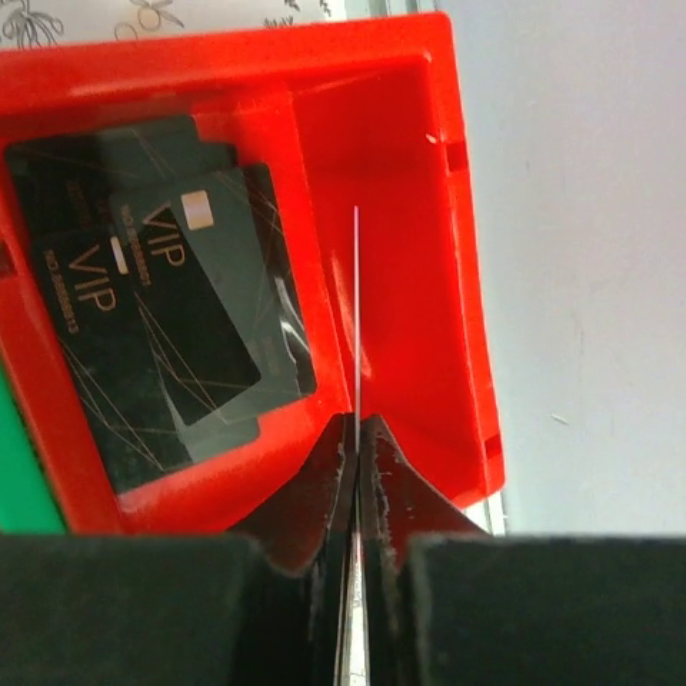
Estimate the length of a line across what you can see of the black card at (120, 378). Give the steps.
Real size ~ 8.4 cm
Opposite edges: (66, 233), (157, 478)
Size in the image = sqrt((157 - 66)**2 + (478 - 233)**2) = 261 px
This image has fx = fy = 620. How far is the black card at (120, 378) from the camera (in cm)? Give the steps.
Distance = focal length * real size / size in the image = 620 * 8.4 / 261 = 20.0 cm
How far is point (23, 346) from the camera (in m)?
0.118
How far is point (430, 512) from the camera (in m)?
0.086
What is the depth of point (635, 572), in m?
0.032
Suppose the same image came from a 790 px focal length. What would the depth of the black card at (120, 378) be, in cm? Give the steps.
Distance = focal length * real size / size in the image = 790 * 8.4 / 261 = 25.4 cm
